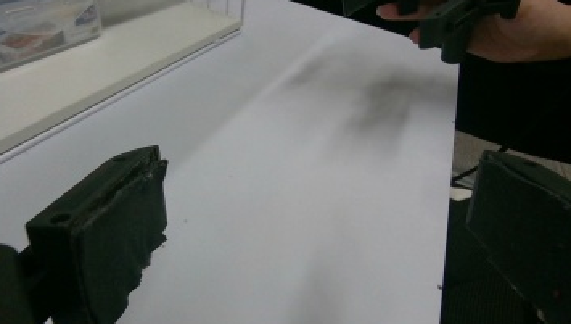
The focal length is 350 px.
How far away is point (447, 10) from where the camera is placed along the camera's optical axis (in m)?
0.23

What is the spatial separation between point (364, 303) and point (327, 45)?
1.088 ft

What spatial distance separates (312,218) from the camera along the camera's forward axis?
8.51 inches

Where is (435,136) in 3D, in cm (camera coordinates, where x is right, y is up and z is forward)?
(13.5, 2.3, 31.4)

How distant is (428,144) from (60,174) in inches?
10.87

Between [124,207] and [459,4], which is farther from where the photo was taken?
[459,4]

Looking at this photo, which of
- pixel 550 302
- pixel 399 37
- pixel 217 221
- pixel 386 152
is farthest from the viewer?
pixel 399 37

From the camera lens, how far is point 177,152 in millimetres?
240

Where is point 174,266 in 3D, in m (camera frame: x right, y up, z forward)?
(-0.056, -0.053, 0.176)

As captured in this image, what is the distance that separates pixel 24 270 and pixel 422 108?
0.35 metres

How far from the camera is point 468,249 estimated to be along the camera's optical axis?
287 mm

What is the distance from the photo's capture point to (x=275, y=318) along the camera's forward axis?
0.17 m

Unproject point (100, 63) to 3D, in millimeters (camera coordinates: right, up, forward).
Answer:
(-151, 80, 281)

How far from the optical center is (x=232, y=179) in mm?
229

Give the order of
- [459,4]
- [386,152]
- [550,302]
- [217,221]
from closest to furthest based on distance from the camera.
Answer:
[550,302], [217,221], [459,4], [386,152]

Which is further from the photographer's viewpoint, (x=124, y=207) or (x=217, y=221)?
(x=217, y=221)

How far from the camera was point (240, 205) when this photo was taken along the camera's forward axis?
21.4 cm

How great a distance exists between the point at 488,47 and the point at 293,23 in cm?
24.5

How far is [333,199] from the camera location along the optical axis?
0.23 m

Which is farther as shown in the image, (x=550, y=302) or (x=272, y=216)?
(x=272, y=216)

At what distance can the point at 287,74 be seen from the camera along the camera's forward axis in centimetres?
35.5

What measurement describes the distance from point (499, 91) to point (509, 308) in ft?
3.83

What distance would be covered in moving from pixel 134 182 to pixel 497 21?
341 millimetres
